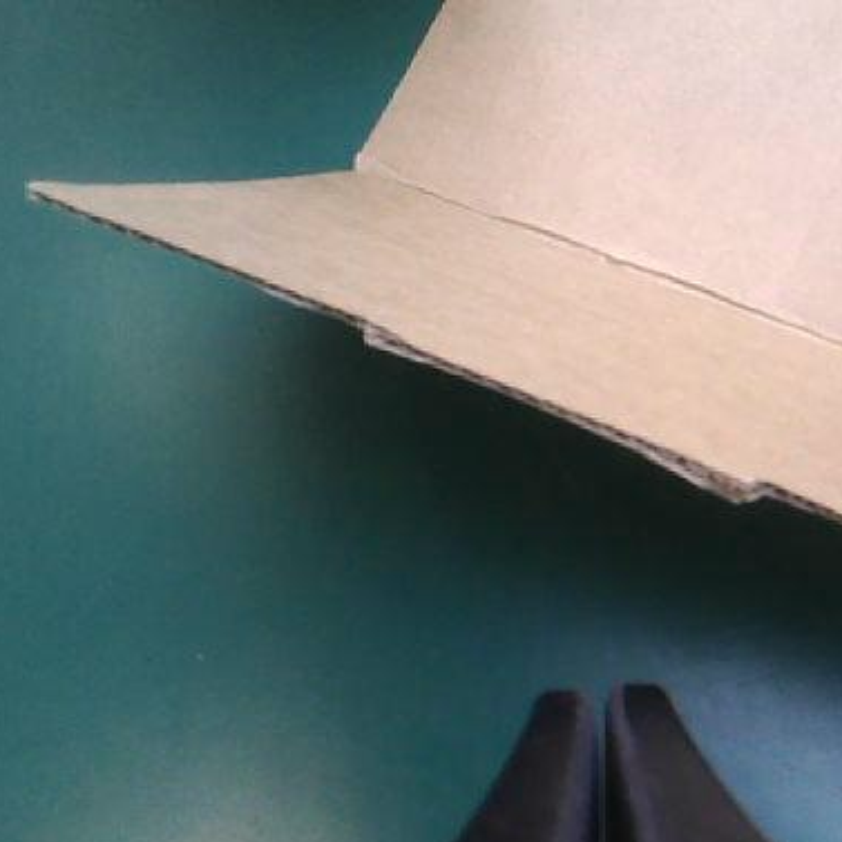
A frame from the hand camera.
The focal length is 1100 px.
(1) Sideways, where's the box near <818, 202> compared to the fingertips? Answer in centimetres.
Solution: right: 5.0 centimetres
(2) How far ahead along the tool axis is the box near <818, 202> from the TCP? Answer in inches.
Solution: 5.7 inches
